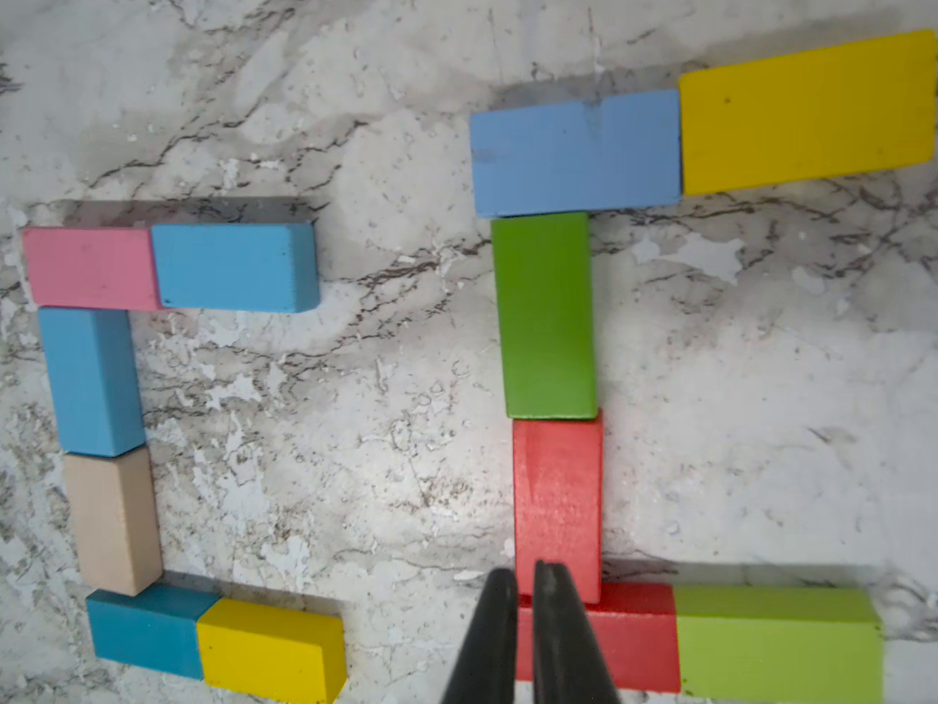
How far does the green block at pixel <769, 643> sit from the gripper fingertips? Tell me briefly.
110 mm.
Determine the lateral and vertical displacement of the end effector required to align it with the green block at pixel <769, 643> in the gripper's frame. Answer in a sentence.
The alignment correction needed for the green block at pixel <769, 643> in the gripper frame is 81 mm right and 66 mm down.
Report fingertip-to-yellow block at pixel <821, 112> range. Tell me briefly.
132 mm in a straight line.
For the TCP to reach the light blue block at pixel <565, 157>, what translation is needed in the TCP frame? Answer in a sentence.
14 mm right, 66 mm up and 82 mm forward to get there.
